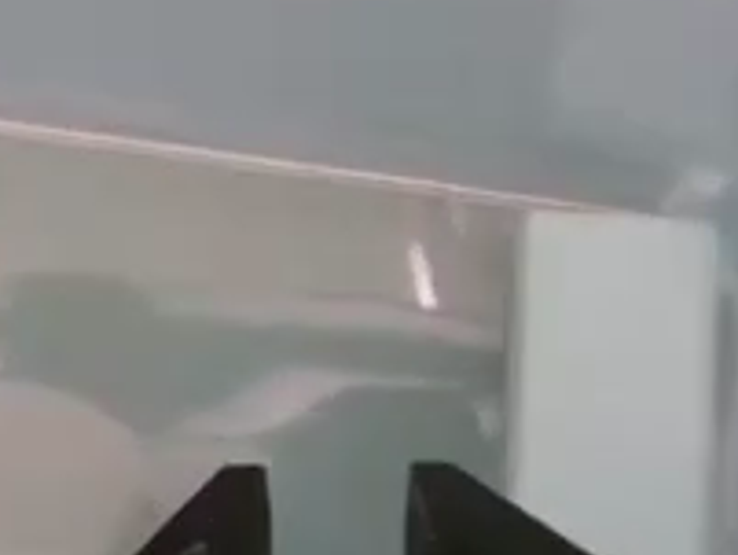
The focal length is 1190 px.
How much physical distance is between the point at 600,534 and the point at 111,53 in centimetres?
11.7

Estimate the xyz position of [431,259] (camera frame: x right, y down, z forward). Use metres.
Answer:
(0.010, -0.003, 0.207)

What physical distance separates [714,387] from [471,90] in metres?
0.06

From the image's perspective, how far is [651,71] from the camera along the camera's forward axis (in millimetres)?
213

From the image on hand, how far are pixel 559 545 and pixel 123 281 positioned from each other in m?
0.13

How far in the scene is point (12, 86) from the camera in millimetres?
210

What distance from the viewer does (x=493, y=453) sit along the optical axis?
0.20 meters

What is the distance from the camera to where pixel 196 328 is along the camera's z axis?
8.08 inches

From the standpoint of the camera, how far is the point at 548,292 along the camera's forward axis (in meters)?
0.19

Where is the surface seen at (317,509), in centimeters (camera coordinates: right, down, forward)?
(-0.9, 3.9, 20.1)

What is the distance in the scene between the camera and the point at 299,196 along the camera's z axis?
0.21 m

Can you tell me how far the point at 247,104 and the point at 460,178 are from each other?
3.9 cm

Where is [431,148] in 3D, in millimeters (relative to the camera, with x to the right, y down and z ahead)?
(10, -22, 210)

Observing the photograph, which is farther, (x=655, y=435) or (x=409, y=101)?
(x=409, y=101)

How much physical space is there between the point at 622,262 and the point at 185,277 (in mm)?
73

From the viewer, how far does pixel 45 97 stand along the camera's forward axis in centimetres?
21.0

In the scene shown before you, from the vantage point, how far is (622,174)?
210 millimetres

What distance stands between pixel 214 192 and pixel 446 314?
0.149 feet

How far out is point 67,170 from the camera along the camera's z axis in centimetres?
20.9

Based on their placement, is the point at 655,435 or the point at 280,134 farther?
the point at 280,134
